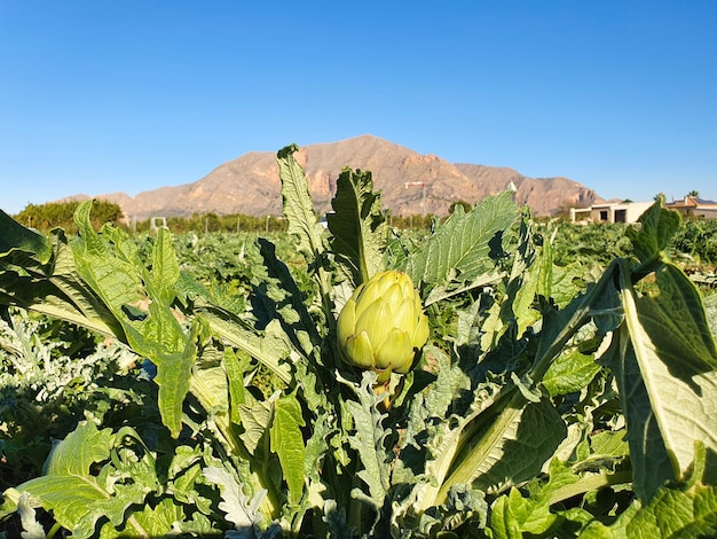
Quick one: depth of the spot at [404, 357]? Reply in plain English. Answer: That's 822 millimeters.
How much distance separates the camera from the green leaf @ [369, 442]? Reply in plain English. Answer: It's 805 millimeters away.
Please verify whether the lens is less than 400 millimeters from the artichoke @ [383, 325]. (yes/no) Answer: no
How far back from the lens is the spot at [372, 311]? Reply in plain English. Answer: It's 801 millimeters away.
